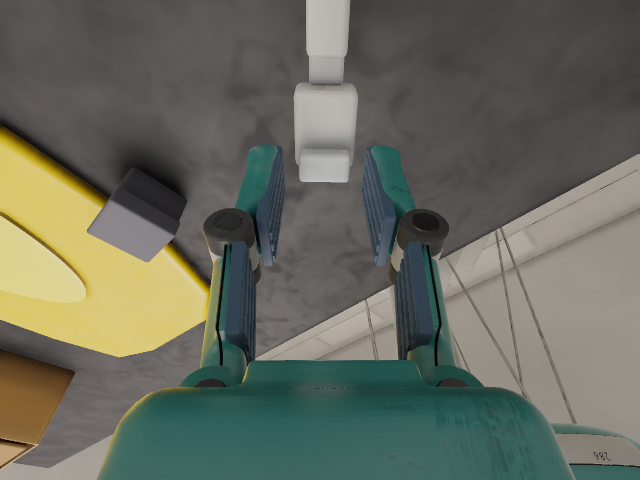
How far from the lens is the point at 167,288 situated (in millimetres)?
317

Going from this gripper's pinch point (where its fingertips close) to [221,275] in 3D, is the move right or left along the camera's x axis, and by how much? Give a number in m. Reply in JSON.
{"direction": "left", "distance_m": 0.028}

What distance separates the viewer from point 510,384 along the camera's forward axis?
1.244 meters

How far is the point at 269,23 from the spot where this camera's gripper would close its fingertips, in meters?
0.110

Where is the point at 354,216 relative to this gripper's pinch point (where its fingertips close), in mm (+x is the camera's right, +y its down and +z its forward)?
(26, 0, 140)

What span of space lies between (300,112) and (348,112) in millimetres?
20

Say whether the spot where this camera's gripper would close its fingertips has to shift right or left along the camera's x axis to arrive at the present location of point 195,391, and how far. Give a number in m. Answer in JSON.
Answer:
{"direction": "left", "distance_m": 0.022}

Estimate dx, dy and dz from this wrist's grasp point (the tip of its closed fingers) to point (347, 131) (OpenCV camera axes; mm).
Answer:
(10, -26, 7)

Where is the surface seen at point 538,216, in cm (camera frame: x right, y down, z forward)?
(81.5, -8.8, 126.7)

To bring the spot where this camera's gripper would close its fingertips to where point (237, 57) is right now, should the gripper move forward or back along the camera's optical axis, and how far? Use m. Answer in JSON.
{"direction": "forward", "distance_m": 0.057}

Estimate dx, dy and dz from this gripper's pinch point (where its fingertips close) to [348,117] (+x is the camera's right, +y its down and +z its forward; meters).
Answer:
(0.010, -0.031, 0.004)

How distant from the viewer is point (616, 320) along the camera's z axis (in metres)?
1.121

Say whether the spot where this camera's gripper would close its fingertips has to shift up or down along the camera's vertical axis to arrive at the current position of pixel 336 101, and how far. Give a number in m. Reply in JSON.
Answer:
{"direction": "up", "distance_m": 0.036}

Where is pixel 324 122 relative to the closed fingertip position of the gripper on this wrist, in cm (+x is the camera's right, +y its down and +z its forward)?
(0.0, -2.9, 0.5)

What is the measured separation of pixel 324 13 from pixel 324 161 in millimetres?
53

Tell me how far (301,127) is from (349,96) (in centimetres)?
2.3

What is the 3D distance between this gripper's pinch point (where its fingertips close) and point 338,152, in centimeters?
2.0

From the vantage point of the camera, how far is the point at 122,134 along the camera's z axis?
224 millimetres

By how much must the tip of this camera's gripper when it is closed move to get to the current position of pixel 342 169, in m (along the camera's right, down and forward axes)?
(0.008, -0.011, 0.009)

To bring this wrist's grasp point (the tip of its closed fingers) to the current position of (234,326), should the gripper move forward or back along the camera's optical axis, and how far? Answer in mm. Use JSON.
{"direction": "back", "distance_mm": 57}
